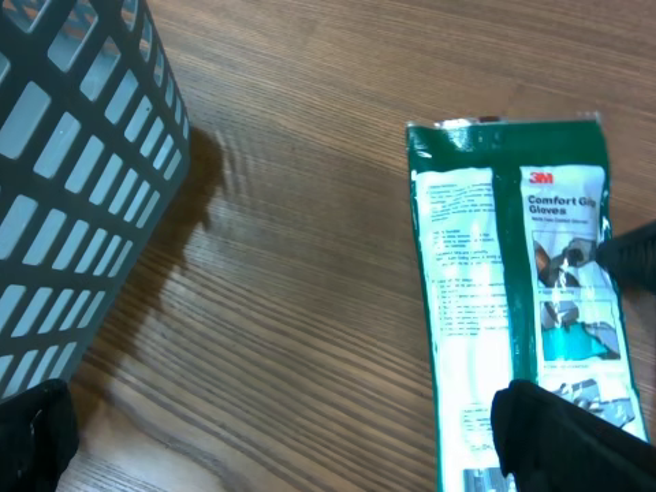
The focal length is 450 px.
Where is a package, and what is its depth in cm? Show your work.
Location: (509, 274)
Edge pixels: (426, 311), (619, 293)
Size in pixels = √((619 - 426)² + (311 - 293)²) = 194 px
Real size ≈ 12.4 cm
Distance from the camera = focal length · real size / size in pixels = 450 · 12.4 / 194 = 28.8 cm
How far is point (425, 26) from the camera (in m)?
0.354
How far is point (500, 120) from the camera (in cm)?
33.3
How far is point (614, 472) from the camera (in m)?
0.064
